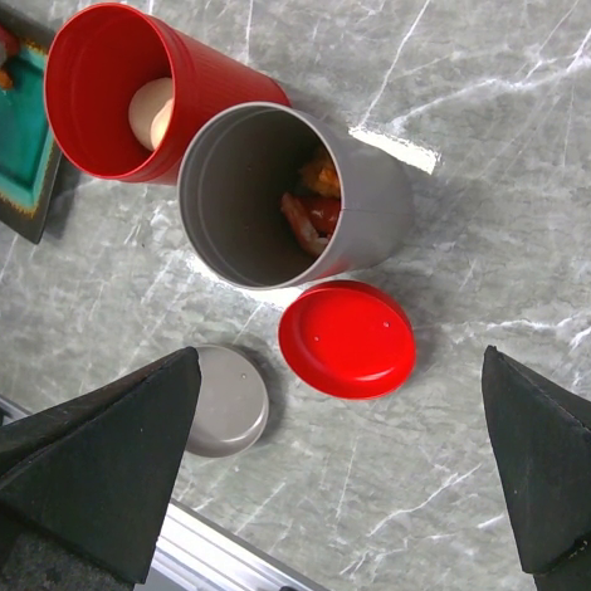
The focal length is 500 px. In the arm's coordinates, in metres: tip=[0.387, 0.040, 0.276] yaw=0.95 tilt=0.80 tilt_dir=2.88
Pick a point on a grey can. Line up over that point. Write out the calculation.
Grey can: pixel (374, 191)
Where the gripper would land: (466, 279)
Offset right in the picture: about -0.042 m
Offset up in the picture: about 0.062 m
Picture right, in the arm's axes = (cos(yaw), sin(yaw)) = (cos(0.95), sin(0.95)) = (0.582, 0.813)
Picture up, in the arm's axes = (-sin(yaw), cos(yaw)) = (-0.813, 0.582)
Move = offset right * picture right + offset up * picture up = -0.042 * (0.582, 0.813) + 0.062 * (-0.813, 0.582) = (-0.075, 0.002) m
Target = tip + move = (0.387, 0.040) + (-0.075, 0.002) = (0.312, 0.042) m
Distance to move = sqrt((-0.075)^2 + 0.002^2) = 0.075 m
Lined up before the move (within 0.02 m)? 0.075 >= 0.02, so no
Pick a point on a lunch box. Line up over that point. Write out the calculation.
Lunch box: pixel (92, 57)
Where the gripper would land: (466, 279)
Offset right in the picture: about -0.235 m
Offset up in the picture: about 0.157 m
Picture right, in the arm's axes = (cos(yaw), sin(yaw)) = (cos(0.95), sin(0.95)) = (0.582, 0.813)
Picture up, in the arm's axes = (-sin(yaw), cos(yaw)) = (-0.813, 0.582)
Move = offset right * picture right + offset up * picture up = -0.235 * (0.582, 0.813) + 0.157 * (-0.813, 0.582) = (-0.264, -0.100) m
Target = tip + move = (0.387, 0.040) + (-0.264, -0.100) = (0.123, -0.060) m
Distance to move = sqrt((-0.264)^2 + (-0.100)^2) = 0.282 m
Lined up before the move (within 0.02 m)? 0.282 >= 0.02, so no
